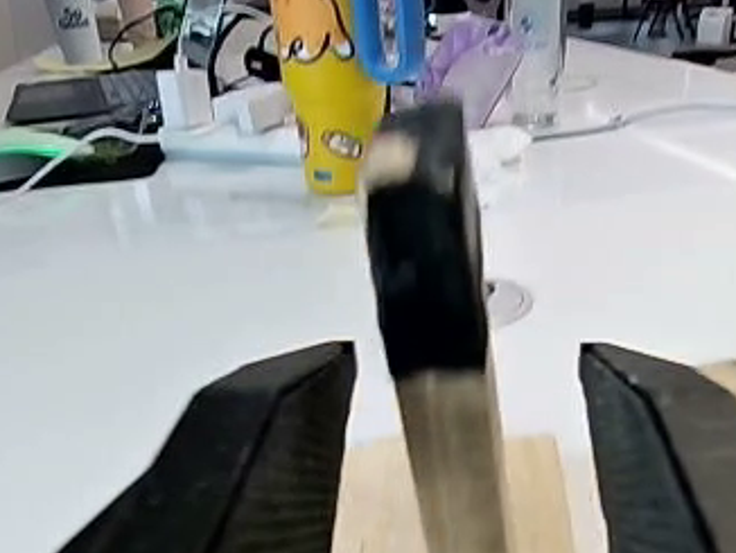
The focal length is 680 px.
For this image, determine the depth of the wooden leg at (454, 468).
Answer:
8.0 cm.
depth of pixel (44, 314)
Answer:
39.8 cm.
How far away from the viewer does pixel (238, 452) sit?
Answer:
6.9 cm.
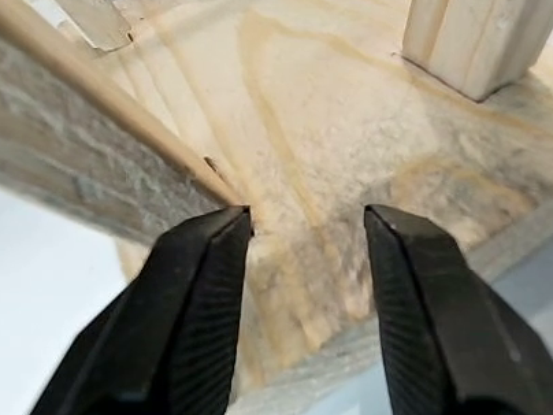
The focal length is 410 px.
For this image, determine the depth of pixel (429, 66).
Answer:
13.3 cm.
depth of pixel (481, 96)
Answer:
11.9 cm.
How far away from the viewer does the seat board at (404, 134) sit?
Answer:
12.2 cm.
